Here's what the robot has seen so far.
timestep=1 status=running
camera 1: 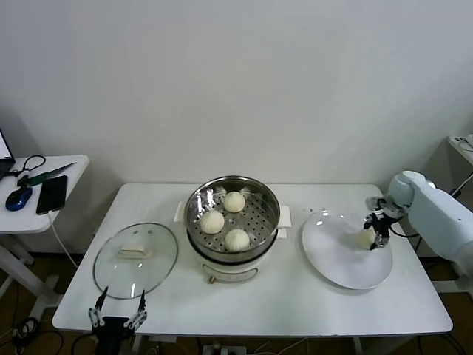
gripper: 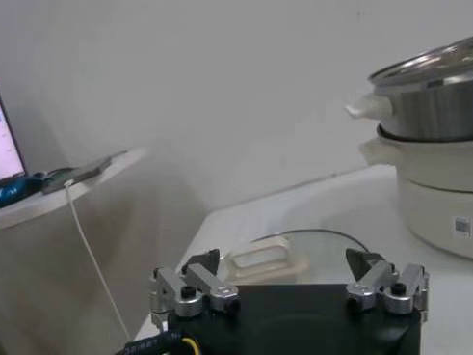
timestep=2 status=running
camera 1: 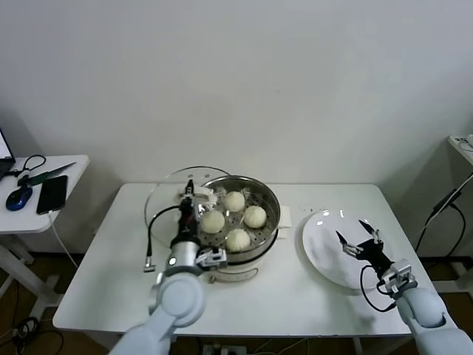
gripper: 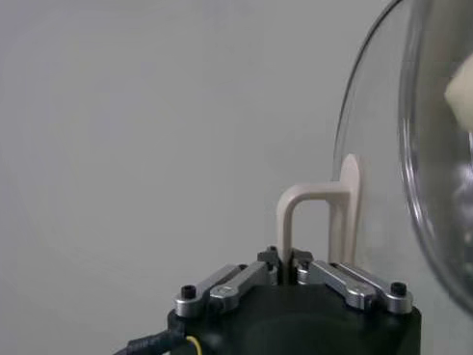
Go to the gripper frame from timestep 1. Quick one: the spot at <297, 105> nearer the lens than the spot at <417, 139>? no
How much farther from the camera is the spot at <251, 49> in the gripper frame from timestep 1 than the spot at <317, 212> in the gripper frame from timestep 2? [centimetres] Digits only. 14.0
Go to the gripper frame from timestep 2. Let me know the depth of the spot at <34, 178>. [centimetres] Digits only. 64.3
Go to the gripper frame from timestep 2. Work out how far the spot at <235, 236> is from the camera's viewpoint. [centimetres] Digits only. 58.0
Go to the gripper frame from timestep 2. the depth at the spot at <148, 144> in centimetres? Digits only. 58.2
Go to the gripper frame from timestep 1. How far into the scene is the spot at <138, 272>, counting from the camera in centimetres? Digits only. 92.1
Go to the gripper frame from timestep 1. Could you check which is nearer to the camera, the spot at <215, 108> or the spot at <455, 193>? spot at <455, 193>
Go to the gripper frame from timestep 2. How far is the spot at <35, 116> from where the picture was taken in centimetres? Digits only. 61.7
